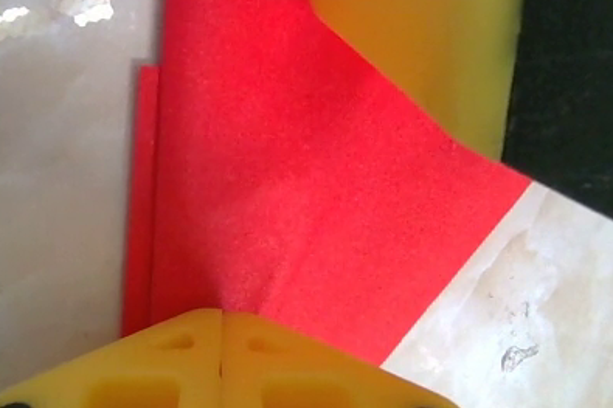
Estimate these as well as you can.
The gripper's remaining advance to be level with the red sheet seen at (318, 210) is 1.3 cm.
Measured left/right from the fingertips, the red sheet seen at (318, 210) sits 1.5 cm right.
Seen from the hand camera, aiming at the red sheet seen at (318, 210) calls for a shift up.
